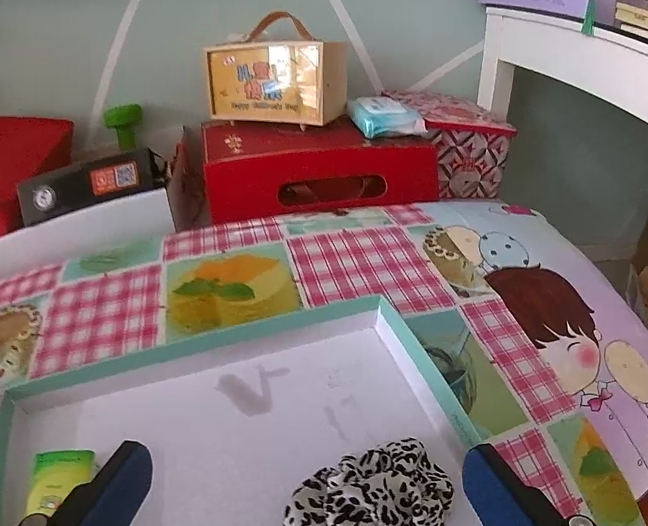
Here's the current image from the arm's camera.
> how far the leopard-print scrunchie at (367, 506) from the spot at (576, 425)
A: 9.9 cm
B: 17.7 cm
C: 31.6 cm
D: 56.3 cm
B
> Using depth, how far is the spot at (293, 444) from the spot at (198, 160)?
A: 119.5 cm
B: 58.8 cm
C: 243.0 cm
B
> Can you tell if the leopard-print scrunchie at (367, 506) is closer to the camera than the spot at (275, 294)?
A: Yes
B: No
A
> Give me the range from the camera to the spot at (134, 79).
A: 12.4 cm
B: 26.4 cm
C: 5.8 cm
D: 56.1 cm
D
> does the spot at (399, 304) sit closer to the lens than the spot at (293, 444) does
A: Yes
B: No
B
> what is distance of the spot at (264, 51) to the camera
A: 77.1 cm
B: 30.5 cm
C: 19.2 cm
D: 48.5 cm
D
> does the spot at (198, 160) sit closer to the lens than the spot at (576, 425) does
A: No
B: Yes
A
